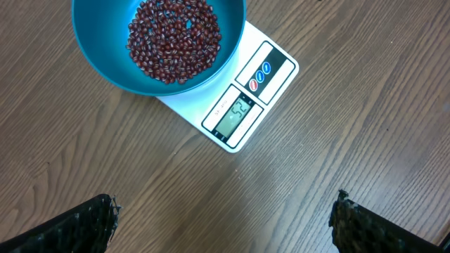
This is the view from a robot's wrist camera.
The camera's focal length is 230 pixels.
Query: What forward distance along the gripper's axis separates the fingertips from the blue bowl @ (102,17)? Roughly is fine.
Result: 21 cm
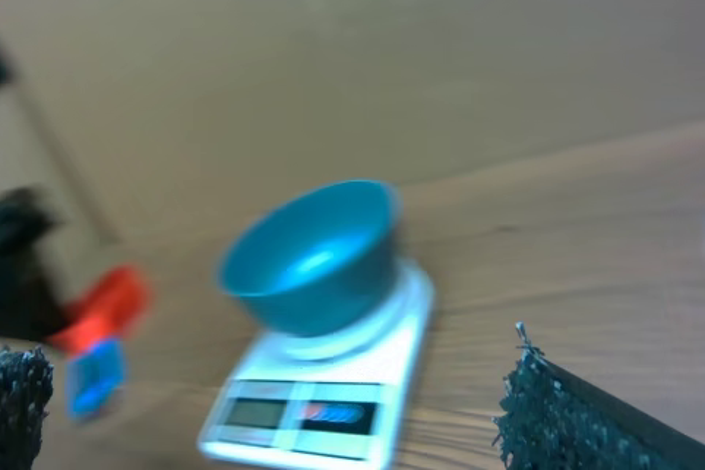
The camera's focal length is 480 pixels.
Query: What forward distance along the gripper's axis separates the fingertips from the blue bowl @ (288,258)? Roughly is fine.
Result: 34 cm
